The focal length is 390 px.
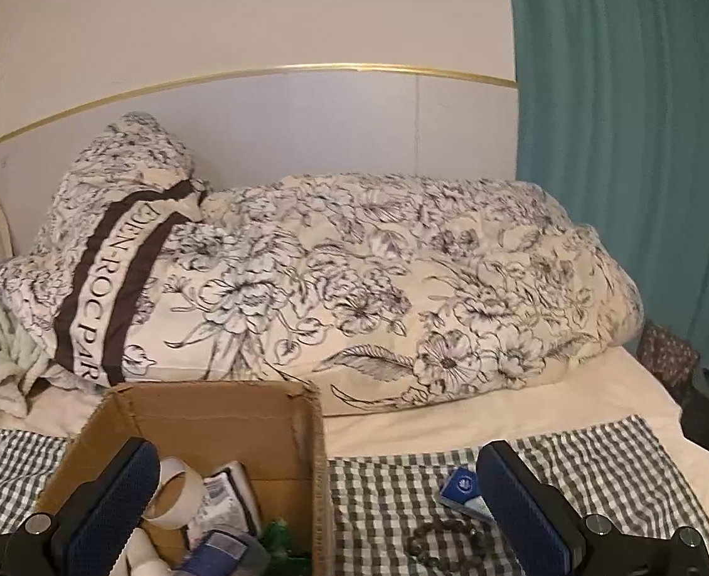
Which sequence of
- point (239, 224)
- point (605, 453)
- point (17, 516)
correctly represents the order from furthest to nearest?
1. point (239, 224)
2. point (605, 453)
3. point (17, 516)

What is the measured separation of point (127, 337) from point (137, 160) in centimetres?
45.8

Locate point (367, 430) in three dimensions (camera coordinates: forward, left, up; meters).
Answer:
(0.501, -0.020, -0.193)

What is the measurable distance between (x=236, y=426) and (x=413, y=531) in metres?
0.22

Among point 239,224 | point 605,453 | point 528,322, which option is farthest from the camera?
point 239,224

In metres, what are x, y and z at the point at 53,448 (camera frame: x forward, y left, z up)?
(0.398, 0.435, -0.223)

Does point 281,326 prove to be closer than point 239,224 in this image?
Yes

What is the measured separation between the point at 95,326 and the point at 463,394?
21.05 inches

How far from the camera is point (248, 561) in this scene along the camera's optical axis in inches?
9.00

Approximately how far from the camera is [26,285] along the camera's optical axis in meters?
0.47

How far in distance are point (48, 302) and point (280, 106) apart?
0.87 meters

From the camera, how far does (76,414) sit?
0.49 meters

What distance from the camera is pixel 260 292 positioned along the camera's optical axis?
1.685 ft

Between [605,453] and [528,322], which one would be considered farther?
[528,322]

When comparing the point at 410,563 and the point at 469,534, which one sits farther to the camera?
the point at 469,534

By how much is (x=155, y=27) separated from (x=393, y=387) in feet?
4.22

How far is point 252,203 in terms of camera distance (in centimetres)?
74.0

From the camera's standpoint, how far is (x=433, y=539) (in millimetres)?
341

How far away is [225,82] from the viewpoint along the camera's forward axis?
1.03 meters

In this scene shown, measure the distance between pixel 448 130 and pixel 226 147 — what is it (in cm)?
68.6

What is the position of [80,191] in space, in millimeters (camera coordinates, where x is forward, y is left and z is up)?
(640, 557, 221)

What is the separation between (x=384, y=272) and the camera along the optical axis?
58.8 centimetres

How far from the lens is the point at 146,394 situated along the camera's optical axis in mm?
348
